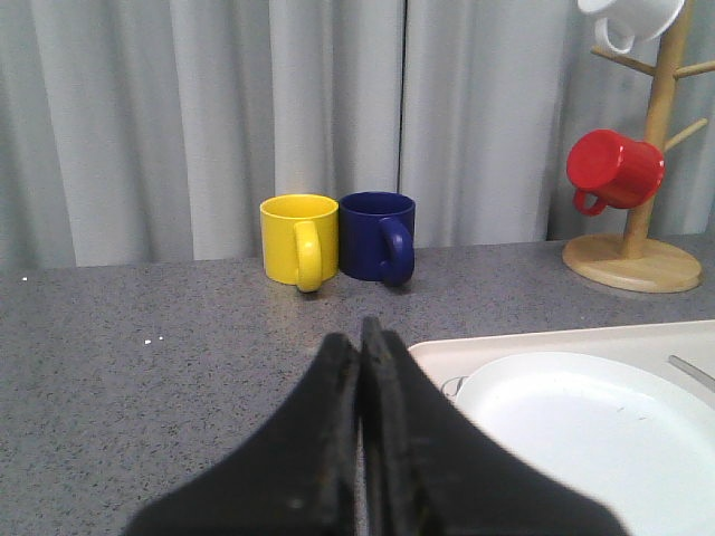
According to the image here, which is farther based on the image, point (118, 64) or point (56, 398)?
point (118, 64)

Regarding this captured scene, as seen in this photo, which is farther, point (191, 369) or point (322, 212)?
point (322, 212)

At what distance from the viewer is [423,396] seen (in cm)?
8.8

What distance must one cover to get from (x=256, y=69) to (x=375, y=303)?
305 millimetres

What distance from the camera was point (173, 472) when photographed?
0.36 meters

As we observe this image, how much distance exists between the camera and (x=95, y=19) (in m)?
0.59

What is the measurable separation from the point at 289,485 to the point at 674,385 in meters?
0.42

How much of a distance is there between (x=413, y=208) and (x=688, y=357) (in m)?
0.29

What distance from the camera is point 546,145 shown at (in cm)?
67.2

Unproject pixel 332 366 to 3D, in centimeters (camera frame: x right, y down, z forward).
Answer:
(-0.5, 2.3, 10.1)

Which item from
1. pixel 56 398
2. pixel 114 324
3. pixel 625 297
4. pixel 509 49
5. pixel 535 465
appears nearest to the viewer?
pixel 535 465

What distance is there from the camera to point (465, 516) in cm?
5.7

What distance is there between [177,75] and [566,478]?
0.55m

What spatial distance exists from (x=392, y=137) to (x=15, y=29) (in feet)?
1.42

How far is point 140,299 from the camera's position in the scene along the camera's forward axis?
23.01 inches

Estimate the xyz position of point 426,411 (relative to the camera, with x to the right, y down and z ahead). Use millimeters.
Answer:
(10, 25, 83)

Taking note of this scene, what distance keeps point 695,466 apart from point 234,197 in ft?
1.72

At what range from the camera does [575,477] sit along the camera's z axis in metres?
0.35

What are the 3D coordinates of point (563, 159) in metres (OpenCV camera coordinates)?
(0.262, -0.107, 0.703)

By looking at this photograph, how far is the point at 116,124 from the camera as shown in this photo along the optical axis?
628 millimetres

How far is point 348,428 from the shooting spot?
0.288 feet

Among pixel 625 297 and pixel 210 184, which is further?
pixel 210 184

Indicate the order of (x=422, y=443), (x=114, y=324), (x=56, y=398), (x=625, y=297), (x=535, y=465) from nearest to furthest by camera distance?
(x=422, y=443) < (x=535, y=465) < (x=56, y=398) < (x=114, y=324) < (x=625, y=297)
